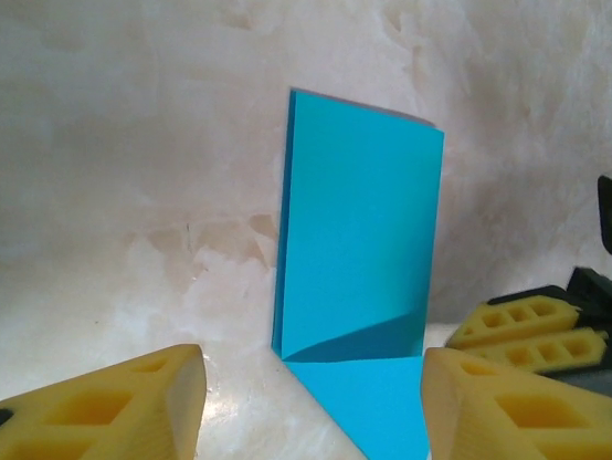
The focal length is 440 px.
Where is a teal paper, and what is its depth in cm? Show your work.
Location: (362, 166)
Opposite edges: (348, 435), (365, 107)
Span in the image = √((365 - 348)² + (435 - 107)²) = 328 px
Physical span ≈ 14.6 cm
Distance = focal length · physical span / span in the image = 440 · 14.6 / 328 = 19.6 cm
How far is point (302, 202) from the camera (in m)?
0.168
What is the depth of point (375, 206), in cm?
19.4
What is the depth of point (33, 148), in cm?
10.9
